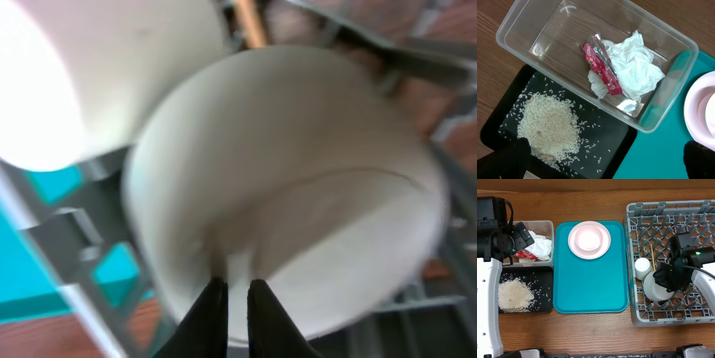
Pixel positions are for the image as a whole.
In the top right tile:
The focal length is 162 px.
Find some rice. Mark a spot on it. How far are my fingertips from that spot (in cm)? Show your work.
Where the fingertips would meet: at (606, 147), depth ≈ 9.5 cm
Rice: at (550, 126), depth ≈ 35.3 cm
Forward = object depth − fingertip depth = 35.3 − 9.5 = 25.8 cm
Right of the fingertips ≈ -12.7 cm
Down from the fingertips ≈ 4.6 cm
Distance = √(forward² + right² + down²) = √(25.8² + (-12.7)² + 4.6²) = 29.1 cm
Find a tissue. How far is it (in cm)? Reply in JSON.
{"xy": [634, 64], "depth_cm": 34.4}
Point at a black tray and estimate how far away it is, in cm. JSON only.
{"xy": [503, 124], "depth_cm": 34.9}
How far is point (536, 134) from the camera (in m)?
0.350
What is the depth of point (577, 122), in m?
0.358
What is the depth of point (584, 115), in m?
0.360
